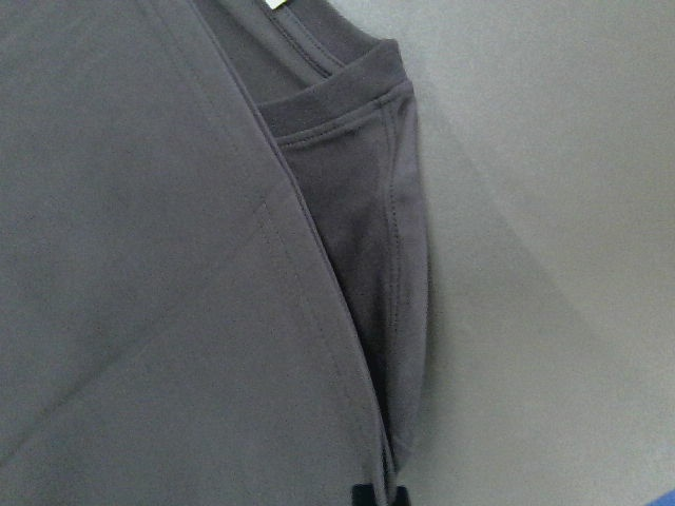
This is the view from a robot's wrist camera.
Q: In the actual world, pixel column 322, row 125 is how far from pixel column 173, row 93?
[1] 13.9 centimetres
[2] 3.6 centimetres
[3] 1.9 centimetres
[4] 7.1 centimetres
A: 4
Q: I need the actual distance from pixel column 91, row 326 to pixel column 647, row 252, not the on-screen one.
[1] 24.5 centimetres
[2] 41.0 centimetres
[3] 68.6 centimetres
[4] 114.7 centimetres
A: 1
Q: What's the z-distance of pixel column 647, row 252 from the camera?
[1] 18.7 centimetres
[2] 11.2 centimetres
A: 1
